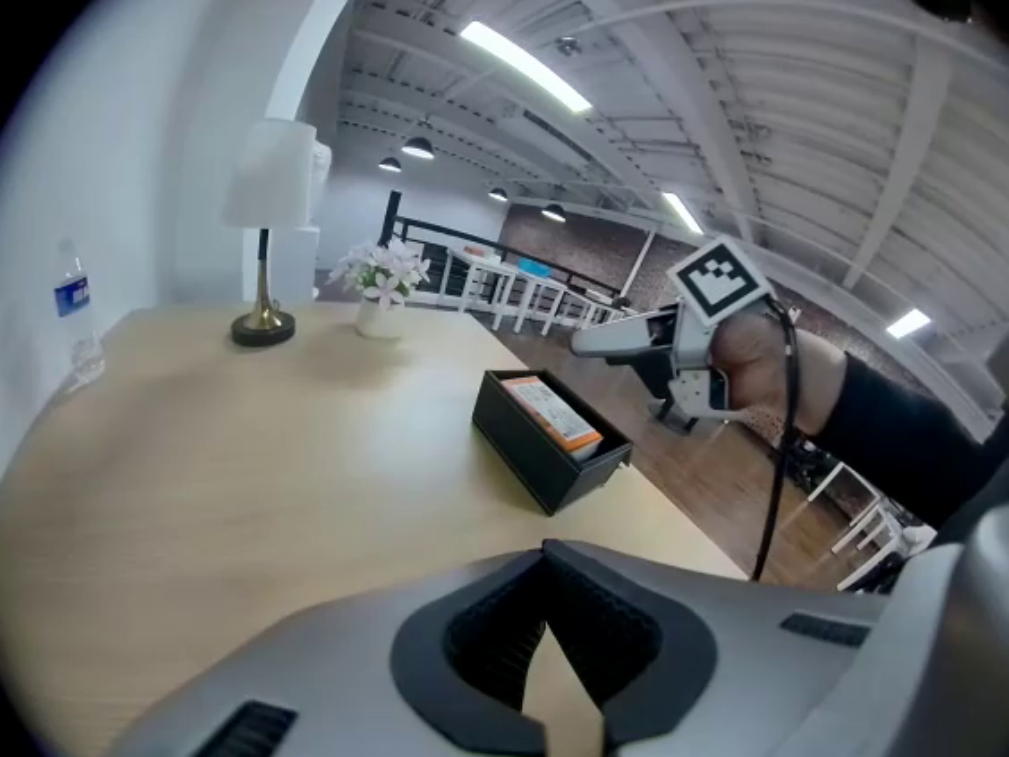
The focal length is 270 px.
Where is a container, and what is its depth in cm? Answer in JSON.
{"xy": [532, 460], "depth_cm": 33.6}
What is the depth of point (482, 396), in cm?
39.6
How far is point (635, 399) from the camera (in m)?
3.011
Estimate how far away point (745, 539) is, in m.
1.657
